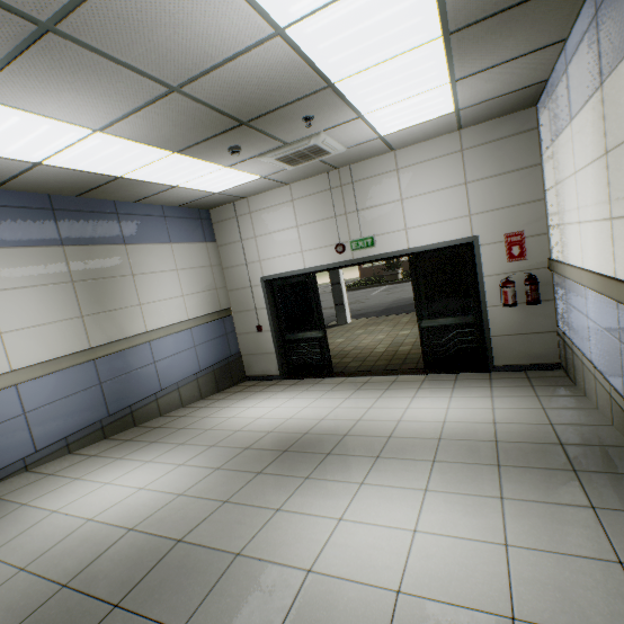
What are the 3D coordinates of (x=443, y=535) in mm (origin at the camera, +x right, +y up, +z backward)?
(791, -1356, -2188)

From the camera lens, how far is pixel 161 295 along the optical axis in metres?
6.32

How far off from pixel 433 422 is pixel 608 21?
3638 mm

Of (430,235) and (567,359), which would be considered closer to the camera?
(567,359)

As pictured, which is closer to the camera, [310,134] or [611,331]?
[611,331]

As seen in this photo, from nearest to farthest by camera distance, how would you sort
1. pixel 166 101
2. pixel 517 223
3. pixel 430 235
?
pixel 166 101 < pixel 517 223 < pixel 430 235

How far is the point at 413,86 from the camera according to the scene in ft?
12.5

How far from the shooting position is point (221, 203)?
7.35m

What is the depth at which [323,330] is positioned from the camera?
24.5ft

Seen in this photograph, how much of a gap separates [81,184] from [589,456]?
6.18 meters

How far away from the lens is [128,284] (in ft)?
18.8

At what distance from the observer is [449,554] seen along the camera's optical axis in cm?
202

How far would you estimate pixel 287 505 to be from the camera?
107 inches

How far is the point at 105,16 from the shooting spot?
206 centimetres

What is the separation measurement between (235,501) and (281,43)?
11.5 feet

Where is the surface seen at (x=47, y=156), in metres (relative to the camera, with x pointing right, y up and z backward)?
(-2.72, 1.60, -3.64)

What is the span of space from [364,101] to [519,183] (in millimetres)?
3002

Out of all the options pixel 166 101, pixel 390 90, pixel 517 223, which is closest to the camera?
pixel 166 101

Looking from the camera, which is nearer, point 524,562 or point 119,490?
point 524,562

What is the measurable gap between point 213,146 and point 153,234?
2.67 meters

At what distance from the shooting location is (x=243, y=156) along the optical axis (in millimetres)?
4835

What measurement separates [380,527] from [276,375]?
5.69 metres

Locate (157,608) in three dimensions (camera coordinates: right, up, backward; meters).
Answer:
(-0.86, -1.63, -1.92)
